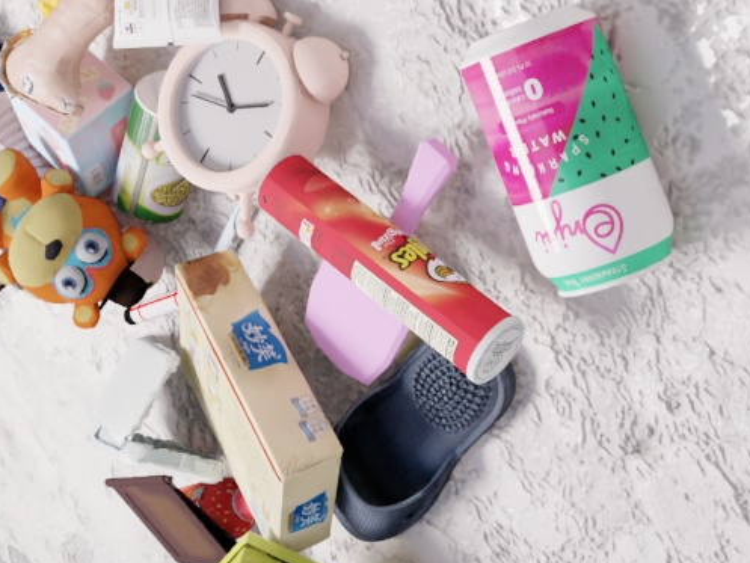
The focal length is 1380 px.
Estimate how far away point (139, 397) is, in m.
1.204
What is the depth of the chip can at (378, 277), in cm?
96.6
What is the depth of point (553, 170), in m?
0.809
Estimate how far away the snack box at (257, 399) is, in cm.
112.4
